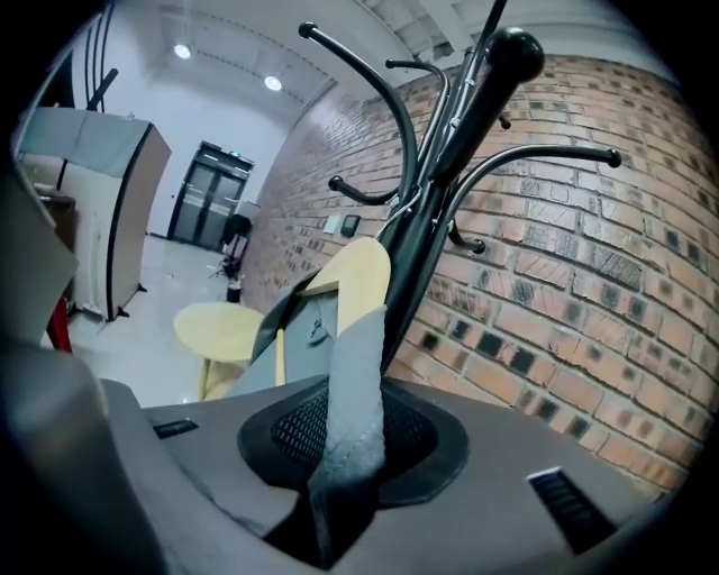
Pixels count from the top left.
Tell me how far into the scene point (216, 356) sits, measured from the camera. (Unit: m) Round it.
I'd estimate 0.65 m.

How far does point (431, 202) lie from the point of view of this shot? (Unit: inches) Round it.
About 5 in.

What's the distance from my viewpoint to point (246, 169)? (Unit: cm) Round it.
Depth: 507 cm.

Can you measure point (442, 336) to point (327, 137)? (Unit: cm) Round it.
My estimate is 219 cm.

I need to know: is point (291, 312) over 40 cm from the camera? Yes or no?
No.

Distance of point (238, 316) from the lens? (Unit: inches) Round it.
Roughly 41 in from the viewpoint.

